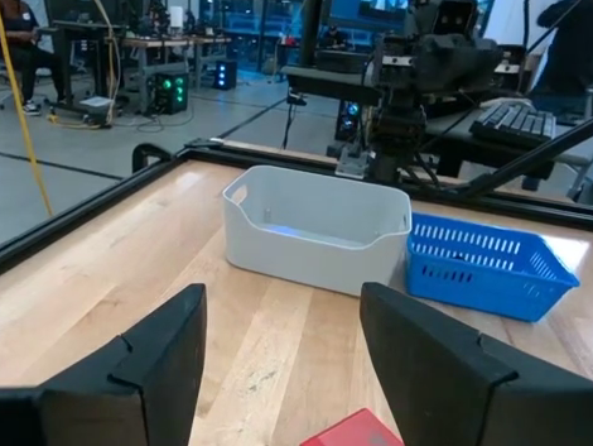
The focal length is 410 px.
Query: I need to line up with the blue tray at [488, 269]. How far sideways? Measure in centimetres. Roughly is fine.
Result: Around 22 cm to the right.
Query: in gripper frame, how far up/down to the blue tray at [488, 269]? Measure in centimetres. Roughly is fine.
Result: Move the gripper 12 cm down.
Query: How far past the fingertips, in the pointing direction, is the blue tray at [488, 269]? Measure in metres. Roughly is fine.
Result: That'd be 0.25 m.
